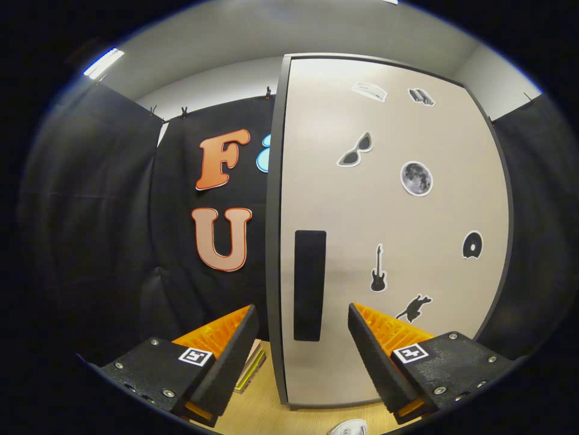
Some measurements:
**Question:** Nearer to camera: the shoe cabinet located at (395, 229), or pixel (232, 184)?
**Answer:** the shoe cabinet located at (395, 229)

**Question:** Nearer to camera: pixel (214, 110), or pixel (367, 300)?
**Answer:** pixel (367, 300)

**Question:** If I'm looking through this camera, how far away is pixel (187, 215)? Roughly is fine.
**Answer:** 35 inches or so.

